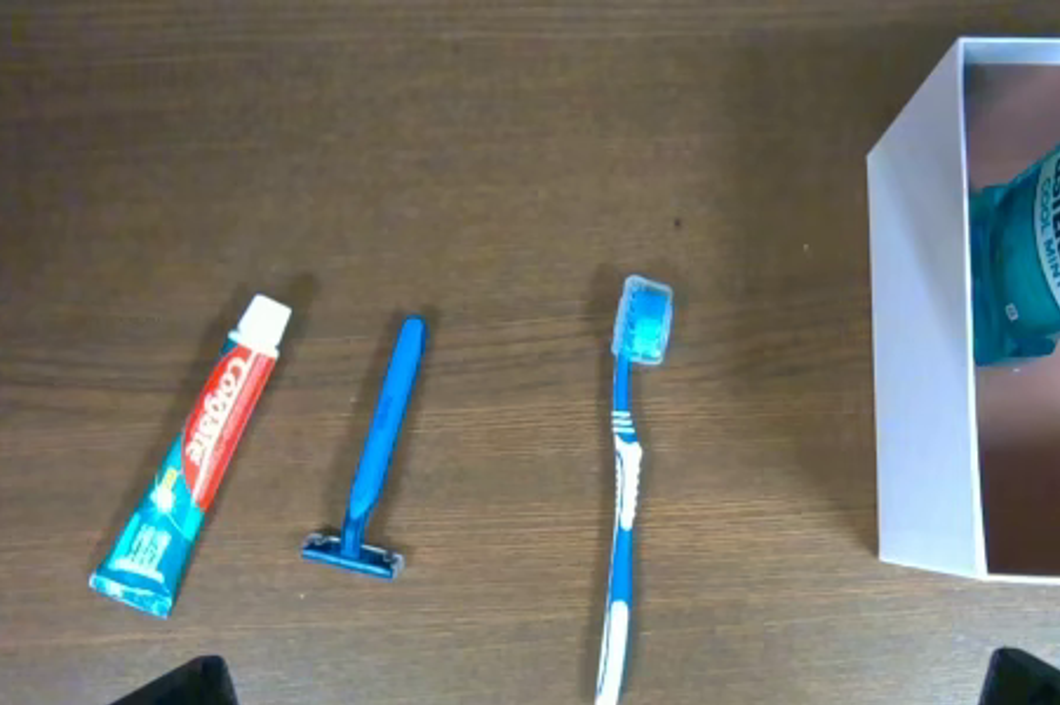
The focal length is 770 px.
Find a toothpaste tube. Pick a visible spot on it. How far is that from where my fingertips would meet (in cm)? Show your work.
Where the fingertips would meet: pixel (607, 695), depth ≈ 9.5 cm
Toothpaste tube: pixel (139, 574), depth ≈ 31.9 cm
Forward = object depth - fingertip depth = 31.9 - 9.5 = 22.4 cm
Right of the fingertips ≈ -19.9 cm
Down from the fingertips ≈ 2.9 cm
Total distance = √(forward² + right² + down²) = √(22.4² + (-19.9)² + 2.9²) = 30.1 cm
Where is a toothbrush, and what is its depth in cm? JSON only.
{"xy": [642, 327], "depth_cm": 33.3}
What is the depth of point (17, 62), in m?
0.359
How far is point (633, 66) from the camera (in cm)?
36.4
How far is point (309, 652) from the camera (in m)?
0.329
